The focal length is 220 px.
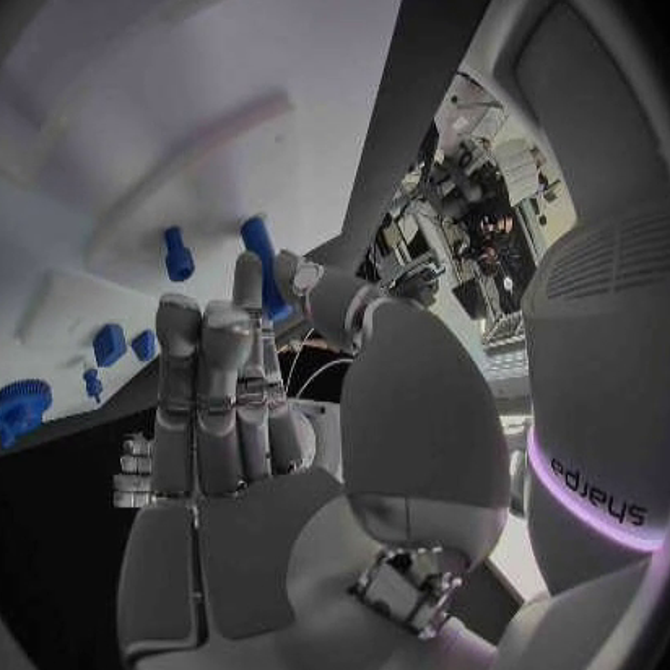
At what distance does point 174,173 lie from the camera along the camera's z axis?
63 millimetres

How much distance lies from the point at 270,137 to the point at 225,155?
2.1cm

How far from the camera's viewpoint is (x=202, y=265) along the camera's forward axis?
127mm

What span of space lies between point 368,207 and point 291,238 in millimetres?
99

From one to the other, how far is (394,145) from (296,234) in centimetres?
10.0

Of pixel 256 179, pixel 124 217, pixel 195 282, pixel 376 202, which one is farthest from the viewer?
pixel 376 202

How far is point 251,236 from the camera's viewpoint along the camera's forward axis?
0.391 feet

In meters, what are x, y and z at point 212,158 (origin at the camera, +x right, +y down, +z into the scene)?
(-0.048, -0.059, 0.069)

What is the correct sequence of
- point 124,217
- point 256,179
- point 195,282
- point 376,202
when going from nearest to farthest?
1. point 124,217
2. point 256,179
3. point 195,282
4. point 376,202

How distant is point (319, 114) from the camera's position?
8.4 cm

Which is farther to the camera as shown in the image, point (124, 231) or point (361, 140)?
point (361, 140)

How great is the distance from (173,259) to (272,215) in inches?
2.84

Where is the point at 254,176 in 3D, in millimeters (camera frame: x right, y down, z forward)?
(-38, -64, 94)

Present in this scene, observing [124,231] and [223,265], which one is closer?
[124,231]

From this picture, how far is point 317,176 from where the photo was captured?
12.5cm

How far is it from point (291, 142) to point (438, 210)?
103.70 inches

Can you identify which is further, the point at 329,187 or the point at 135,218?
the point at 329,187

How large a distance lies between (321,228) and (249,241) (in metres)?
0.09

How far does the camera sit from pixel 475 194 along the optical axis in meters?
1.78

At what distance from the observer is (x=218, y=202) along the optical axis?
0.09 meters

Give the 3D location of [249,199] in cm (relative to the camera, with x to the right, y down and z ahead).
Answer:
(-4.5, -6.1, 10.6)

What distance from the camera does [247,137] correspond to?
0.07m

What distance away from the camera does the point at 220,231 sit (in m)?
0.11
